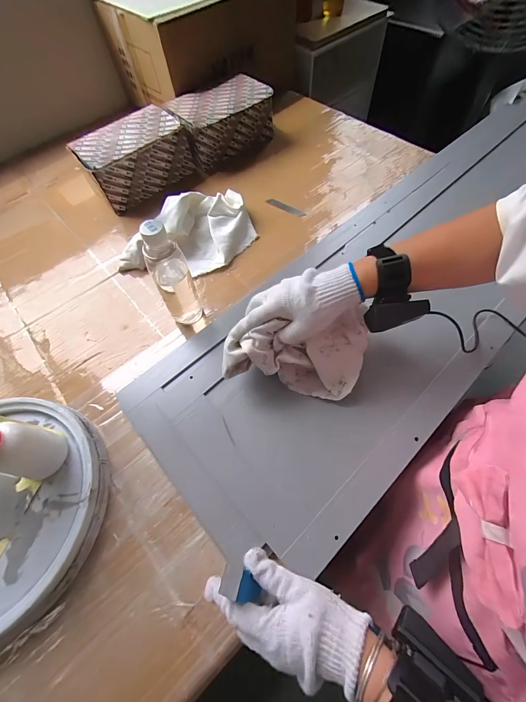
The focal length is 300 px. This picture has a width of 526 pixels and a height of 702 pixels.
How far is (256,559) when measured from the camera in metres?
0.306

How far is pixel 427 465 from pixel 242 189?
0.671 metres

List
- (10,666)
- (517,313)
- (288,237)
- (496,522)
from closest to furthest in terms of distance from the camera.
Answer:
1. (496,522)
2. (10,666)
3. (517,313)
4. (288,237)

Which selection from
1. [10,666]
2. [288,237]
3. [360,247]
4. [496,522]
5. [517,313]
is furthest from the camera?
[288,237]

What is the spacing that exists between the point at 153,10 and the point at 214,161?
0.466 meters

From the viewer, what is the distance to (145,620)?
35.3 cm

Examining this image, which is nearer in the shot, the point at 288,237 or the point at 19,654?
the point at 19,654

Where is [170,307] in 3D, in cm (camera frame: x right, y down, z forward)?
(-16.5, -7.7, 53.4)

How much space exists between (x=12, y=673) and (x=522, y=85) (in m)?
2.467

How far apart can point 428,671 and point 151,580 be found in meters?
0.302

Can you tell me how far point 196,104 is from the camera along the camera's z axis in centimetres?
75.5

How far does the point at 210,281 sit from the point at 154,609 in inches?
19.86

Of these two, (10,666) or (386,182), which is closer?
(10,666)

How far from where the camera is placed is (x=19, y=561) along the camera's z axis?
0.371 meters

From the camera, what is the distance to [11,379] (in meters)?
0.517

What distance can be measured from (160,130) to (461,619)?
0.980 m

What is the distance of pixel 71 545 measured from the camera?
0.364 meters

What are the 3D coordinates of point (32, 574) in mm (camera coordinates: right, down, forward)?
(-274, 266, 359)

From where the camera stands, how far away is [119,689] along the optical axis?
326 millimetres

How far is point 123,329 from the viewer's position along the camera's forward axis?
558 millimetres

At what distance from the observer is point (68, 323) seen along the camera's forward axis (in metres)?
0.575

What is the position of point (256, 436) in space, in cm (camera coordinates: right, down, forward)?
(-0.9, 12.4, 43.7)

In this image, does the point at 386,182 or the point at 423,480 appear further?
the point at 386,182
